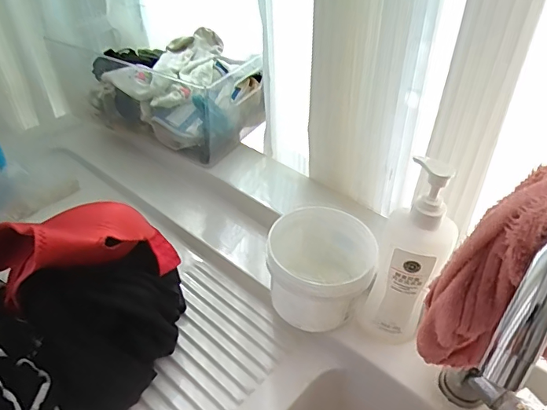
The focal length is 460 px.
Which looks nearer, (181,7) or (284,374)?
(284,374)

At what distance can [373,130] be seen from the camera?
54.5cm

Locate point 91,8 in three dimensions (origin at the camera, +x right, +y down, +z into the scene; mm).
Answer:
(-350, -378, 874)

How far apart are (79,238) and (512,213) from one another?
13.55 inches

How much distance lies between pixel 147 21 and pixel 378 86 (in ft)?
1.898

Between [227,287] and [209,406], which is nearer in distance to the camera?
[209,406]

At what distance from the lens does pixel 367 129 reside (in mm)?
549

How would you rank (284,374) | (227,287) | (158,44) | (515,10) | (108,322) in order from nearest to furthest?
1. (515,10)
2. (108,322)
3. (284,374)
4. (227,287)
5. (158,44)

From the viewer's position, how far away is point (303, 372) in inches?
19.99

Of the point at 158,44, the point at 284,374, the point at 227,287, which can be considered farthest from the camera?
the point at 158,44

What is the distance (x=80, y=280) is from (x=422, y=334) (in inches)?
11.90

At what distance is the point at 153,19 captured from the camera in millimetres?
907

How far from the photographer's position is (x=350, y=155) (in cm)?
59.7

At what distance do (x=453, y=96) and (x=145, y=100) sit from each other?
44.4cm

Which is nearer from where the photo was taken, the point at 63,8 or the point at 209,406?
the point at 209,406

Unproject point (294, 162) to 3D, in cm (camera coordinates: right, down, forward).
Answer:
(3.6, -7.2, 78.2)

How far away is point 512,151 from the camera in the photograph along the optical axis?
0.471 m

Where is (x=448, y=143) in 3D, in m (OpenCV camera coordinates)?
(0.189, -0.067, 0.494)

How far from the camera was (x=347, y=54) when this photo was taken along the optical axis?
1.694 ft

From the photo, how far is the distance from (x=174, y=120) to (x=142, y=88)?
76mm

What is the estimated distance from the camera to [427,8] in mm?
442

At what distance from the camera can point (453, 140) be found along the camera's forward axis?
488mm

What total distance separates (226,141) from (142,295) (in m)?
0.323
